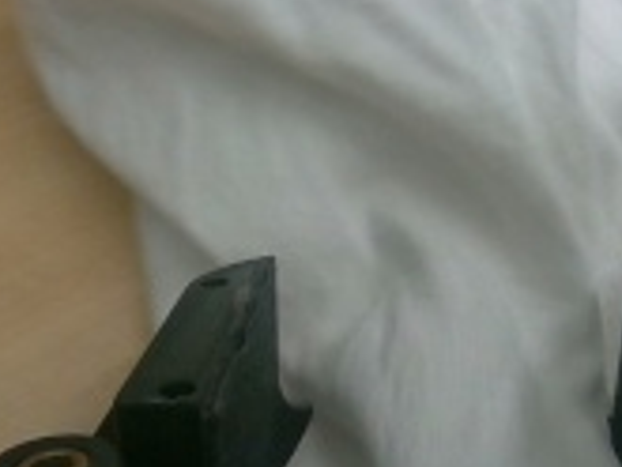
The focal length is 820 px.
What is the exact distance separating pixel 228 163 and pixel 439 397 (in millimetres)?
45

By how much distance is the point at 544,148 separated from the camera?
110 millimetres

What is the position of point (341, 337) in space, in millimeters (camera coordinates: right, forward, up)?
(4, 98, -13)

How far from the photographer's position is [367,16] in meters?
0.12

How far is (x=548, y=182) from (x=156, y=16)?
6.6 centimetres

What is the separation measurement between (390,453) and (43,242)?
0.182 feet

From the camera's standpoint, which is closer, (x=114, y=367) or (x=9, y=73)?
(x=114, y=367)

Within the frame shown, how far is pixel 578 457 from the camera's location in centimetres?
9.0

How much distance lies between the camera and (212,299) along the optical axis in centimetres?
8.8

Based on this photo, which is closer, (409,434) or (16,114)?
(409,434)

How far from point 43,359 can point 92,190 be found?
2.5cm

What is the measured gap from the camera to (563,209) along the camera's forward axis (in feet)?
0.35

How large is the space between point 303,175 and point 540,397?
4.4 cm

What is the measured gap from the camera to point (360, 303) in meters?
0.10

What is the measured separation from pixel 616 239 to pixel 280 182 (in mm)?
46

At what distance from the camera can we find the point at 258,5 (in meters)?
0.13

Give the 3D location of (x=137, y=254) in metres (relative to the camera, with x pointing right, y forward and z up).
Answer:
(-0.023, 0.111, -0.003)

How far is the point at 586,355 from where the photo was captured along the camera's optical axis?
9.7cm

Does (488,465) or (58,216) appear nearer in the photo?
(488,465)

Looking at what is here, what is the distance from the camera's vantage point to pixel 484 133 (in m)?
0.11

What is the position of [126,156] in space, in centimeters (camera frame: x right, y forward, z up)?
(-2.5, 11.8, 1.1)
